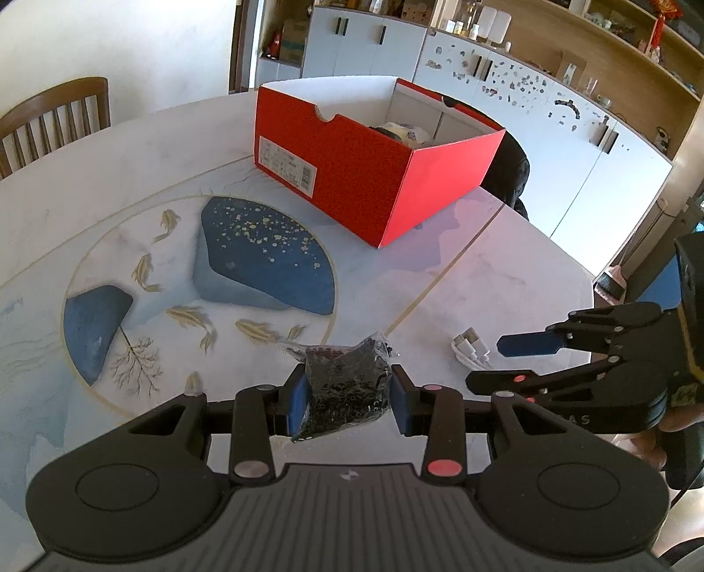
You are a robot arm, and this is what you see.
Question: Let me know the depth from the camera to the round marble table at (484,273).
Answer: The camera is separated from the round marble table at (484,273) by 13.2 inches.

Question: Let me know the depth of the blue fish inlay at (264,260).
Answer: The camera is separated from the blue fish inlay at (264,260) by 11.2 inches.

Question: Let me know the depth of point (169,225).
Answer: The camera is separated from point (169,225) by 11.4 inches.

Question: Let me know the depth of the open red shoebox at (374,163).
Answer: The camera is separated from the open red shoebox at (374,163) by 10.6 inches.

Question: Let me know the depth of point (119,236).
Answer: The camera is separated from point (119,236) by 10.5 inches.

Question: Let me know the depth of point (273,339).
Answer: The camera is separated from point (273,339) by 9.2 inches.

